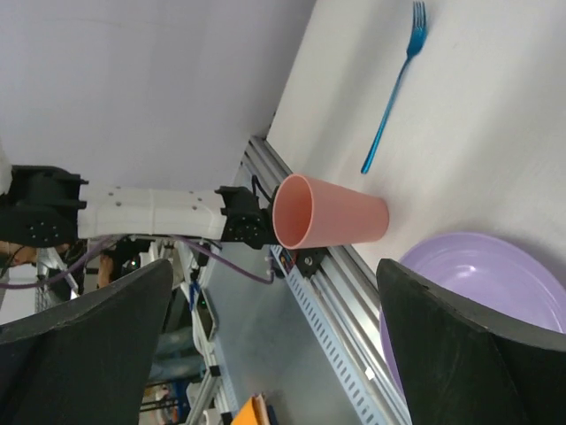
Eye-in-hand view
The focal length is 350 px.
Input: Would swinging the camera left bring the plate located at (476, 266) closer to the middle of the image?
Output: no
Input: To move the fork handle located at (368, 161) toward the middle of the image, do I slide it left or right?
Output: left
